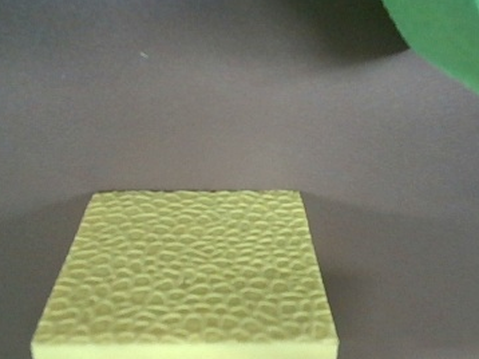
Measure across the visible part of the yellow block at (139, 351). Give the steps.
Real span ≈ 5.7 cm
Endpoints: (31, 351), (336, 351)
Span in pixels = 336 - 31 = 305 px
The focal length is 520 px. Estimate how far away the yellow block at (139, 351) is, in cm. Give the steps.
Distance = focal length · real span / span in pixels = 520 · 5.7 / 305 = 9.7 cm
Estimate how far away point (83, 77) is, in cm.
13.1
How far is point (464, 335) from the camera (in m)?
0.18
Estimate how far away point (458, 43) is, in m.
0.09
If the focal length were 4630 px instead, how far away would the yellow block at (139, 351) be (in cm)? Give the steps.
Distance = focal length · real span / span in pixels = 4630 · 5.7 / 305 = 86.5 cm
